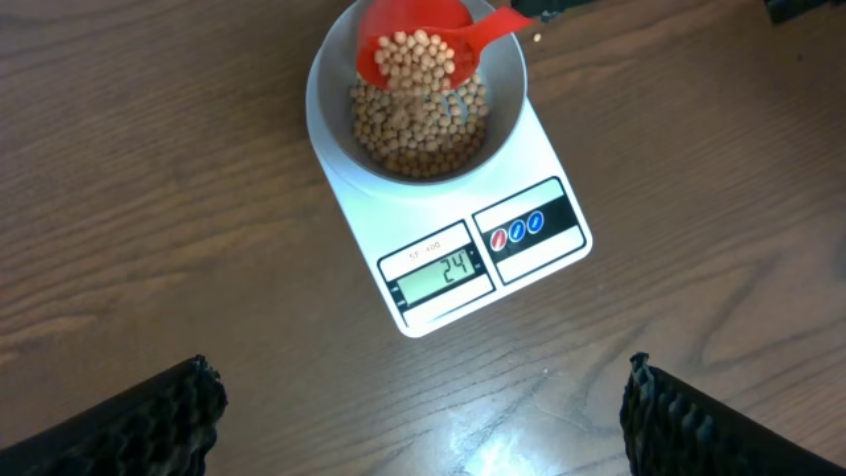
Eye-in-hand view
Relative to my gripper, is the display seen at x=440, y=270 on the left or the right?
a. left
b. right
b.
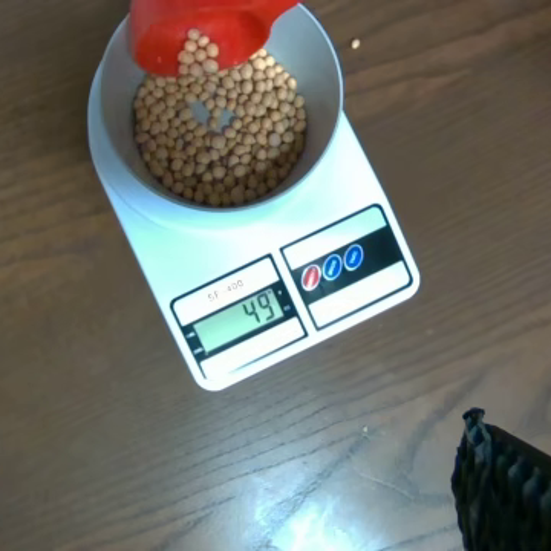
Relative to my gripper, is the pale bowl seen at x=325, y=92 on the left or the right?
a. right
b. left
a.
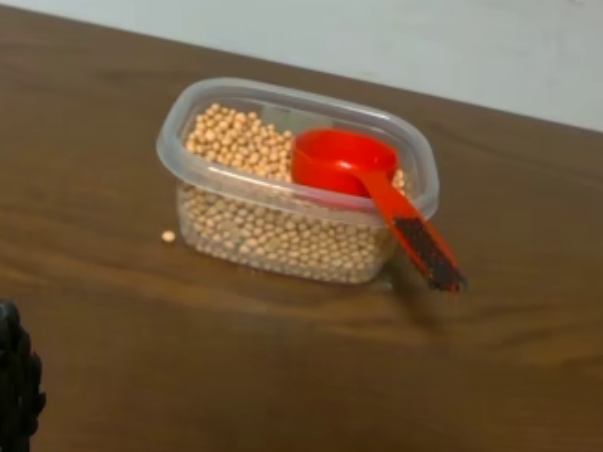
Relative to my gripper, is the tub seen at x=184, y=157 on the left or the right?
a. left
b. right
a.
